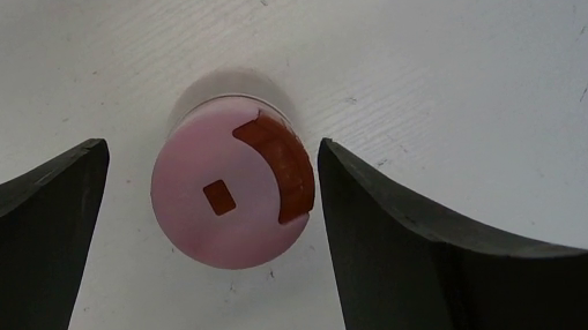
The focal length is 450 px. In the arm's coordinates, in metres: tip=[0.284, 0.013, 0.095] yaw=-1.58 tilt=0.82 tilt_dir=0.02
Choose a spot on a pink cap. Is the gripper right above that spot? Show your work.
Pink cap: pixel (232, 179)
Going straight down, the gripper lands at: (212, 152)
Error right in the image ≈ 0.008 m
Error up in the image ≈ -0.003 m
Image right, in the arm's axes = (cos(yaw), sin(yaw)) = (cos(-1.58), sin(-1.58)) = (-0.009, -1.000)
Image up, in the arm's axes = (-sin(yaw), cos(yaw)) = (1.000, -0.009)
Move = error right * image right + error up * image up = 0.008 * (-0.009, -1.000) + (-0.003) * (1.000, -0.009) = (-0.003, -0.008) m
New position = tip + move = (0.284, 0.013) + (-0.003, -0.008) = (0.281, 0.005) m
Length of the move = sqrt((-0.003)^2 + (-0.008)^2) = 0.009 m
Lined up (within 0.02 m)? 0.009 < 0.02, so yes
